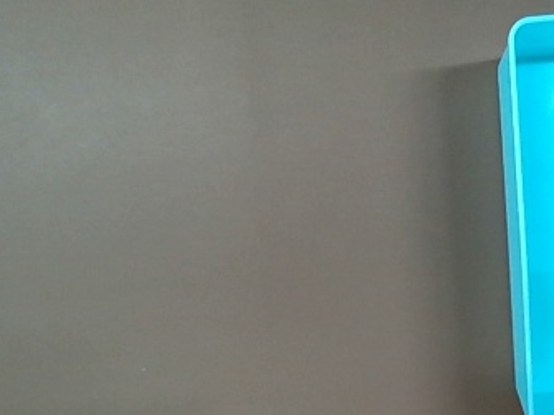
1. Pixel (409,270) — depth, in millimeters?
approximately 554 mm
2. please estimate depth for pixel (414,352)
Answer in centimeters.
approximately 55.8 cm
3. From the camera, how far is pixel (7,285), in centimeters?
approximately 61.5 cm
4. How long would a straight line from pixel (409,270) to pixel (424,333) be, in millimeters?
approximately 59 mm
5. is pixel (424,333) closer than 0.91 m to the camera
yes
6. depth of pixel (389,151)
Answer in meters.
approximately 0.551 m
